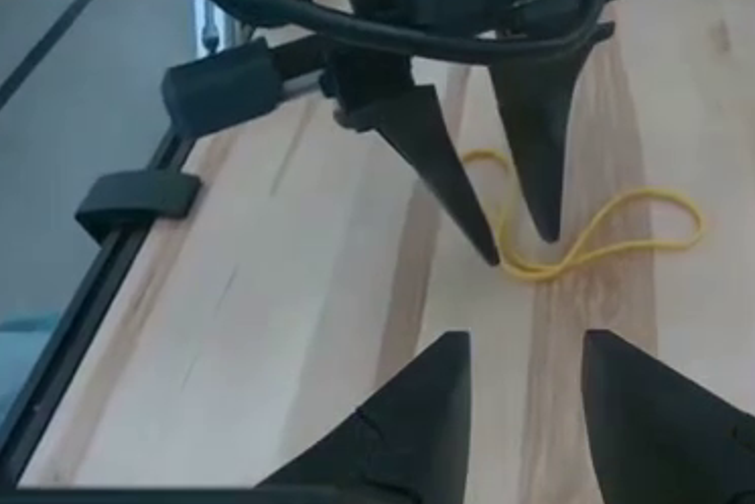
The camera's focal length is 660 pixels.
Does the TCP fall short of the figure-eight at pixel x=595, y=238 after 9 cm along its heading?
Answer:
yep
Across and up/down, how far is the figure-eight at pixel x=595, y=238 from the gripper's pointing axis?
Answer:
right 4.4 cm / down 3.9 cm
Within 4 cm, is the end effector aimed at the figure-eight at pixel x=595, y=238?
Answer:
nope
